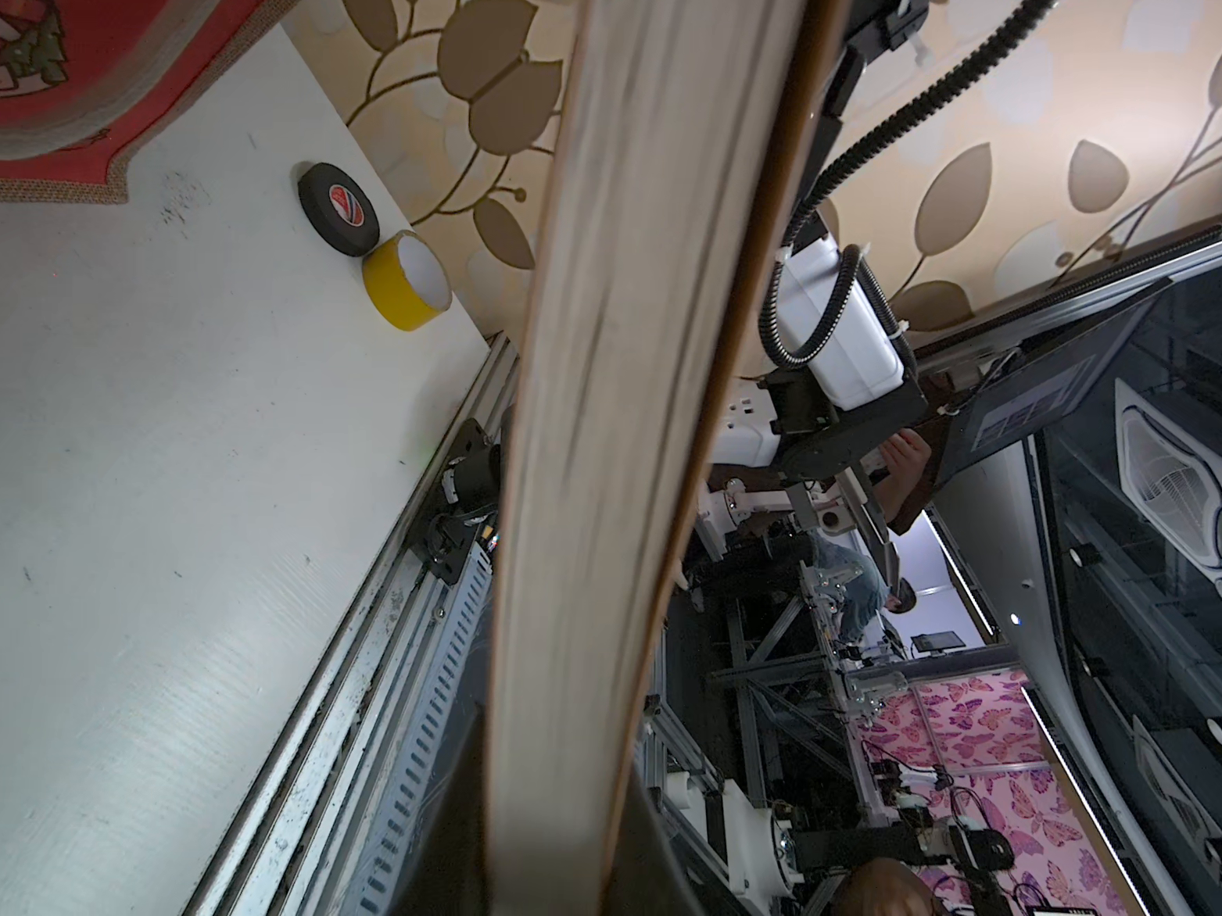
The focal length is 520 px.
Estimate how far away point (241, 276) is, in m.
0.43
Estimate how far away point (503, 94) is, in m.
0.64
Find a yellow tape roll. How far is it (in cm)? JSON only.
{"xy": [404, 276], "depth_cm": 54.0}
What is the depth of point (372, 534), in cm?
45.6
